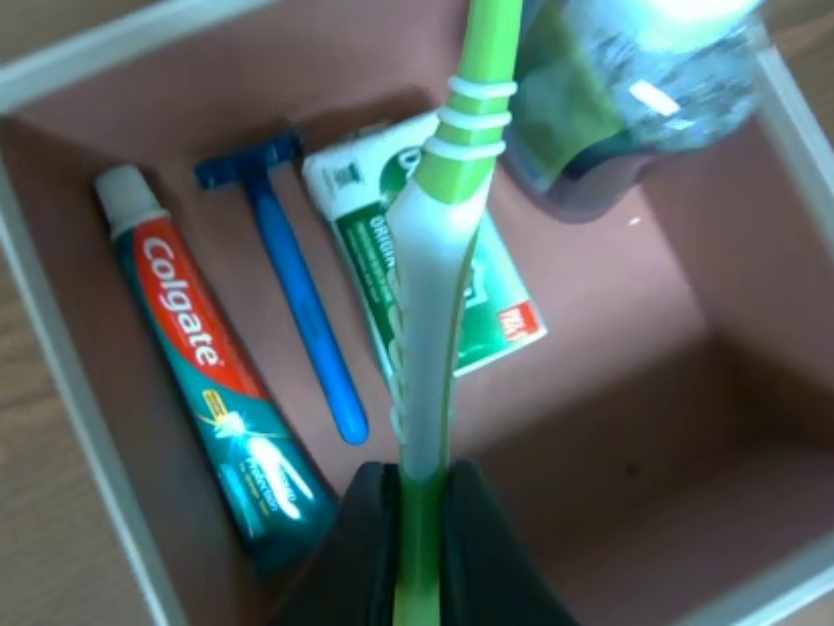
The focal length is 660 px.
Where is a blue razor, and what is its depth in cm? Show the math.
Location: (241, 169)
Edge pixels: (245, 150), (355, 444)
Apparent span = √((355 − 245)² + (444 − 150)²) = 314 px
Physical span ≈ 11.3 cm
Distance from the camera = focal length × physical span / apparent span = 660 × 11.3 / 314 = 23.8 cm
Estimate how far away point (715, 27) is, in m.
0.141
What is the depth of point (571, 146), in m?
0.191
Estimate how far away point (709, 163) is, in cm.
20.6
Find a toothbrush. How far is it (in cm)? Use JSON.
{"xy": [434, 213], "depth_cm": 7.5}
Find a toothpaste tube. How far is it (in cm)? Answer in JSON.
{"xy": [278, 493], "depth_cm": 21.7}
